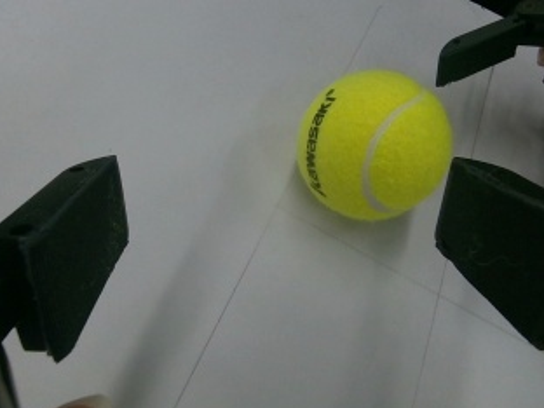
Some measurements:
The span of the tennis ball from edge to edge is 0.06 m.
